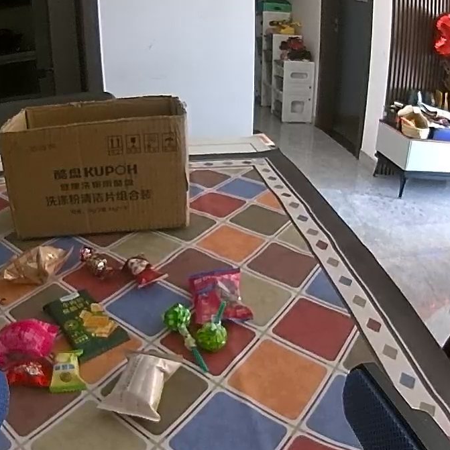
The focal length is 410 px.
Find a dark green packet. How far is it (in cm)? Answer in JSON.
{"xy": [88, 324], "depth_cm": 37.7}
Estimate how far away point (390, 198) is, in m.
2.283
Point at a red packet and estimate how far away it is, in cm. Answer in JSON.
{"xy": [28, 373], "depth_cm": 31.9}
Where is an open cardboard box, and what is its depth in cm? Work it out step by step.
Pixel: (97, 177)
Edge pixels: (2, 174), (188, 160)
Span in the image = √((188 - 2)² + (174 - 160)²) = 187 px
True span ≈ 23.0 cm
Distance = focal length · true span / span in the image = 410 · 23.0 / 187 = 50.4 cm
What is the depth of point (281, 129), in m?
3.476
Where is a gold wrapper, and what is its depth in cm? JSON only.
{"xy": [37, 265], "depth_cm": 43.3}
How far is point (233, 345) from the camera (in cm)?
36.3
